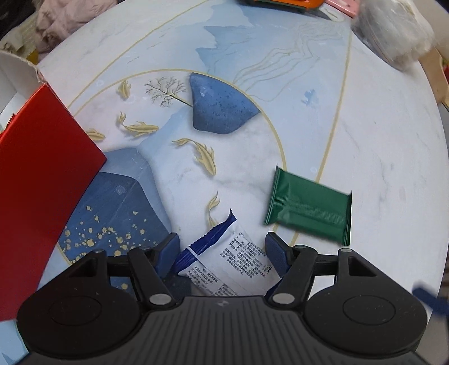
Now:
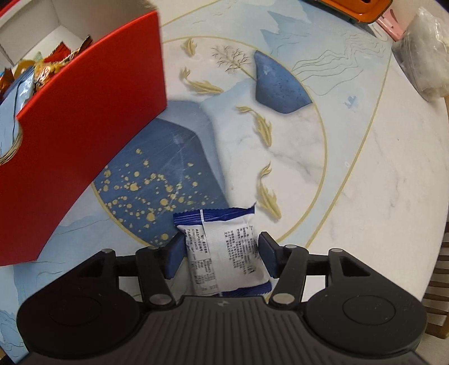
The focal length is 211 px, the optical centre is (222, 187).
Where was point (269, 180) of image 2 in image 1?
[218, 212]
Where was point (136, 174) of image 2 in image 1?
[90, 230]
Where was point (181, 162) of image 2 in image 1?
[126, 211]
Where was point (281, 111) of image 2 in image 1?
[224, 131]
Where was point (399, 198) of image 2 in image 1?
[388, 188]
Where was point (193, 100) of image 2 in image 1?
[130, 145]
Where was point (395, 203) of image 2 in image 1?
[384, 196]
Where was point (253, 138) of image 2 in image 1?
[195, 170]
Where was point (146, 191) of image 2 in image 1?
[101, 245]
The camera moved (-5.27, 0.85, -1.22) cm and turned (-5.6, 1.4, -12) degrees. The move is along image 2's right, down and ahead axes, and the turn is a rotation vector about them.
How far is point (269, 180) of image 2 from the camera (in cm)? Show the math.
In image 1: (218, 212)
Lens distortion: small
Corrected for the turn = (218, 212) rotated by (5.6, -1.4, 12) degrees = (210, 190)
Shift in x = 210 - 269 = -59 px
Pixels from centre = 210 - 222 = -12 px
Depth = (focal length · move right - pixels from centre · move ahead) / shift = (211 · (-5.27) - (-12) · (-1.22)) / (-59) = (-1111.97 - 14.64) / (-59) = -1126.61 / (-59) = 19.1 cm
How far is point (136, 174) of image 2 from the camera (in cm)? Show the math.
In image 1: (90, 230)
Lens distortion: too large to triangulate
Estimated depth ≈ 17.0 cm
